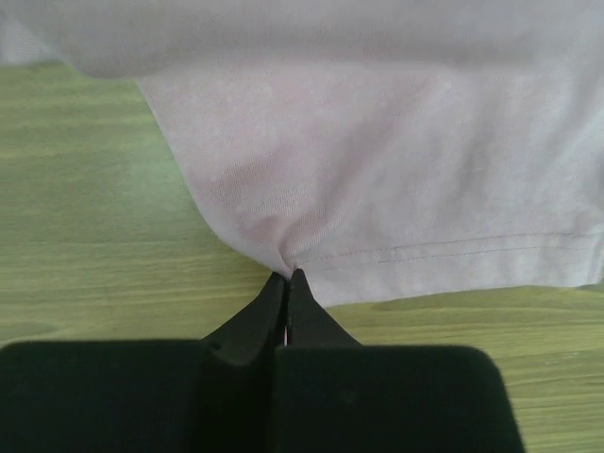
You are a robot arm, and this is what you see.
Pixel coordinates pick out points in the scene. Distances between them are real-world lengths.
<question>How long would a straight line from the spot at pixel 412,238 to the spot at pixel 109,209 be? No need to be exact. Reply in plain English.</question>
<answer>Taking depth into account, the spot at pixel 412,238 and the spot at pixel 109,209 are 0.12 m apart.</answer>
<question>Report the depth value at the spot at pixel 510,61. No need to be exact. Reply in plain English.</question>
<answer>The depth of the spot at pixel 510,61 is 0.12 m.</answer>
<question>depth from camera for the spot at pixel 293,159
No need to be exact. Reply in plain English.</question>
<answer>Measured from the camera, the spot at pixel 293,159 is 0.14 m away.</answer>
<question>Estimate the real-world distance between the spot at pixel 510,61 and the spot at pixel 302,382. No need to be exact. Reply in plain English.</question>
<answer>From the spot at pixel 510,61 to the spot at pixel 302,382 it is 0.13 m.</answer>
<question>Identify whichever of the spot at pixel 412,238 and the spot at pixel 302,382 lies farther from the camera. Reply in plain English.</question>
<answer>Between the spot at pixel 412,238 and the spot at pixel 302,382, the one lying at greater depth is the spot at pixel 412,238.</answer>
